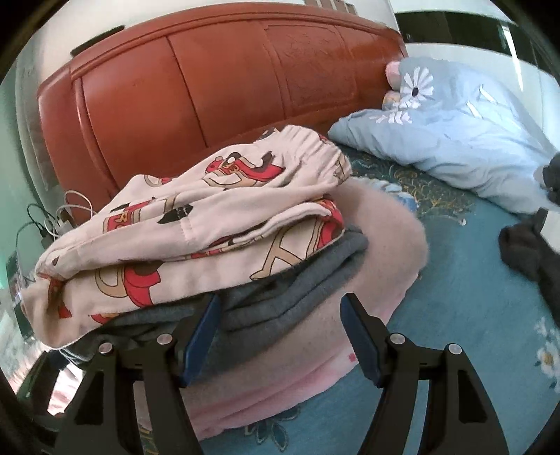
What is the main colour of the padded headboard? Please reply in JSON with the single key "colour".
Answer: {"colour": "reddish-brown"}
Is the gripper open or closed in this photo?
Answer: The gripper is open, with a clear gap between its two black fingers.
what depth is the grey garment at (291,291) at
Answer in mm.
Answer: 112
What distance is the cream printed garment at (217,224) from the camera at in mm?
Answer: 97
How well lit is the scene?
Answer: The scene is well lit, and the main objects can be seen clearly.
